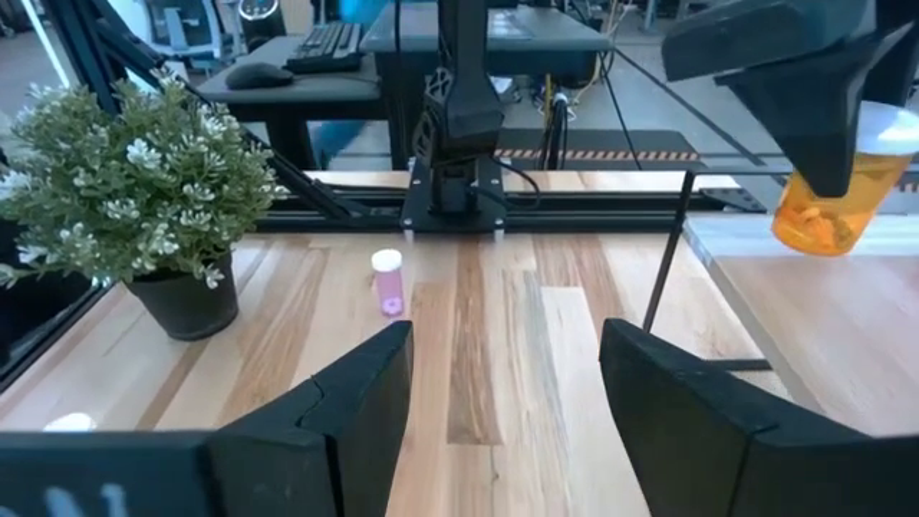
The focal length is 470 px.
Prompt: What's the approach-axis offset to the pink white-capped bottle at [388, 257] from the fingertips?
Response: 30.2 cm

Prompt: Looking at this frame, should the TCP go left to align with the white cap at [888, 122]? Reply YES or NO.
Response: NO

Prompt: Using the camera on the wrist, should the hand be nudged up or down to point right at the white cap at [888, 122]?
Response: up

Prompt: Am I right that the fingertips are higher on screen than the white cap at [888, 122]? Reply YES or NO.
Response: NO

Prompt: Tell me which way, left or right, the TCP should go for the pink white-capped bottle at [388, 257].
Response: left

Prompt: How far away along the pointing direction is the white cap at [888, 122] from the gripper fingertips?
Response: 12.4 cm

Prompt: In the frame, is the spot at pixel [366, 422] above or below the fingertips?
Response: below

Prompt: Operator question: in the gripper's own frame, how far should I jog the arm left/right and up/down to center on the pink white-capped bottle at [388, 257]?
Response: left 8.2 cm and down 9.1 cm

